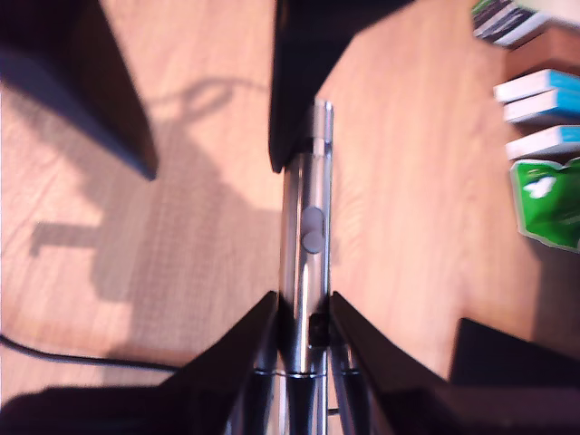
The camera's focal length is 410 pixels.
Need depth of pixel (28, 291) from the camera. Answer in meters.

0.24 meters

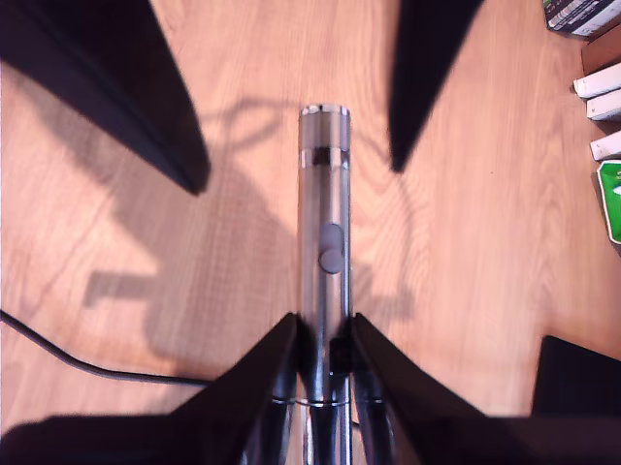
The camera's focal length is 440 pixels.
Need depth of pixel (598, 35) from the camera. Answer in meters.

0.40 meters

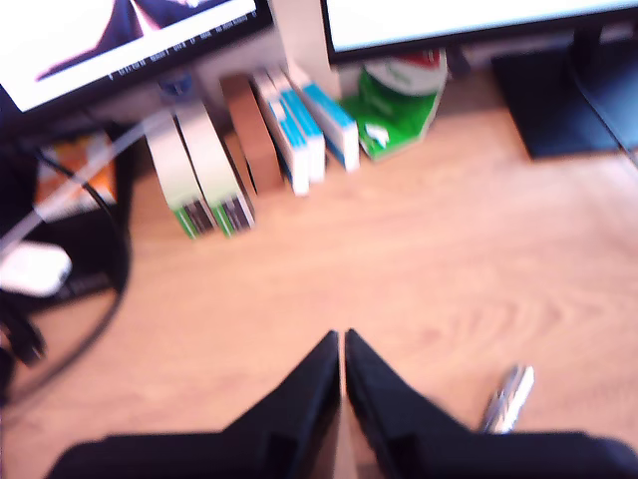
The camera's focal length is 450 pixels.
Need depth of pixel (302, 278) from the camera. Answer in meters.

0.39 meters

